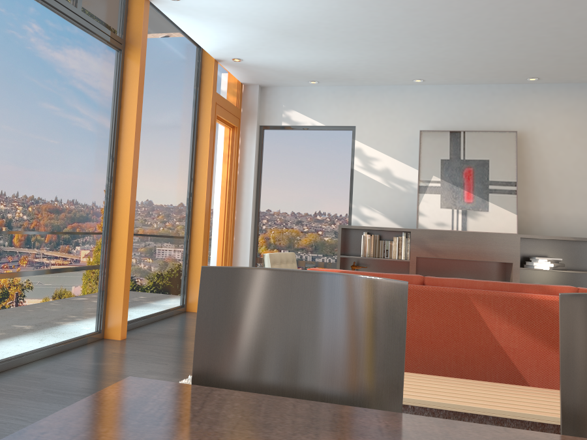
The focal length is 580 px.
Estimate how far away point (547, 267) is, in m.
6.903
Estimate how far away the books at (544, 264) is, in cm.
692.5
